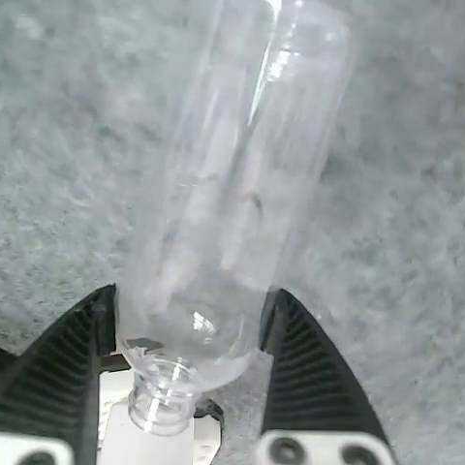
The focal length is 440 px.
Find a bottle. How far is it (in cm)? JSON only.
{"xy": [245, 154], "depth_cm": 14.5}
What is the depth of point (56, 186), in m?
0.171
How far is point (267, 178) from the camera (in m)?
0.150
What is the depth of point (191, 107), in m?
0.142
